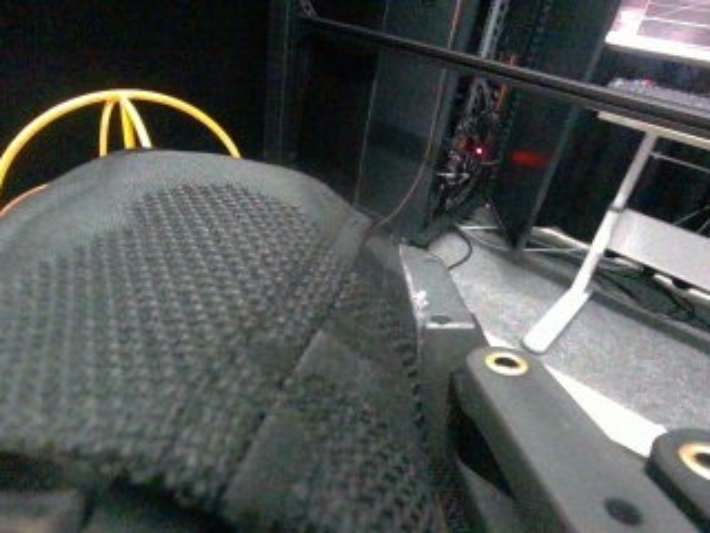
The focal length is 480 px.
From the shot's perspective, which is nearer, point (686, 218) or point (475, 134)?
point (686, 218)

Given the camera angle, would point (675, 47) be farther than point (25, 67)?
Yes

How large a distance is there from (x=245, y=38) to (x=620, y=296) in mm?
1610

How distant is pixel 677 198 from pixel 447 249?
32.22 inches

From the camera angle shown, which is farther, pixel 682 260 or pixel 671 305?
pixel 671 305

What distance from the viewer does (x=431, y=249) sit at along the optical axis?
1947mm

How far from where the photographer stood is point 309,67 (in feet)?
5.02

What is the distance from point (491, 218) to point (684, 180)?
2.436ft

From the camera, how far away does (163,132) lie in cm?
134.8

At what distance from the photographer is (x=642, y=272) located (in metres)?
1.98

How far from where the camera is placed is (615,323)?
5.596 feet

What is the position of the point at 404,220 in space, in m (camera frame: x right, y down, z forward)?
(0.178, -0.164, 1.740)

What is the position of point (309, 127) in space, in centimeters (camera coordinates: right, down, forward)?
(-15.6, -47.4, 164.2)

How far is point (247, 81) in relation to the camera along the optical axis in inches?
57.41

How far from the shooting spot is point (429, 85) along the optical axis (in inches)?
56.58

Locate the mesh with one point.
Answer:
(151,334)

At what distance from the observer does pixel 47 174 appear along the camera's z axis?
117.1 cm

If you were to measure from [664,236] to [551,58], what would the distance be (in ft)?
2.28
